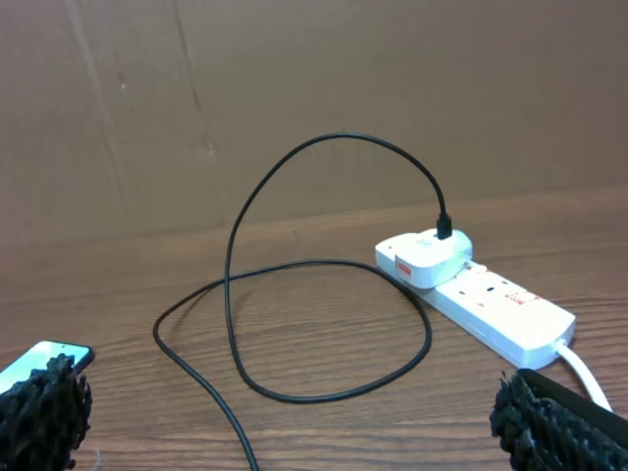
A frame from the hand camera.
Given the socket at x=496, y=301 and point x=219, y=87, the farther one from the lens is point x=219, y=87.
Given point x=415, y=161 and point x=344, y=41, the farther one from the lens is point x=344, y=41.
Given point x=75, y=344 and point x=51, y=295, the farther one from the lens is point x=51, y=295.
A string stretched from the socket at x=496, y=301 to point x=39, y=143 would measure 25.1 inches.
From the viewpoint of this photo, point x=455, y=71 is 21.5 inches away.
Point x=39, y=143 has a depth from the camera of 24.0 inches.
